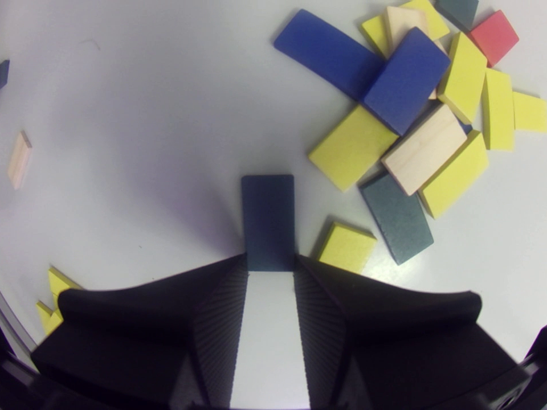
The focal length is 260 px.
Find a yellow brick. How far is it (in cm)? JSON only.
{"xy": [355, 144], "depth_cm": 9.8}
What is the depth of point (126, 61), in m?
0.102
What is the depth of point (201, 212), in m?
0.115
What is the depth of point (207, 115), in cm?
10.5
